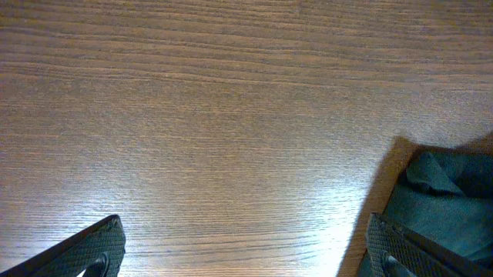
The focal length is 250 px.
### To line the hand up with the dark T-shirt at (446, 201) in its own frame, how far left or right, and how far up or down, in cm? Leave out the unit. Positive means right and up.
18.0, -7.6

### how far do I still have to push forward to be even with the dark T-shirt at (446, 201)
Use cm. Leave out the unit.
10.5

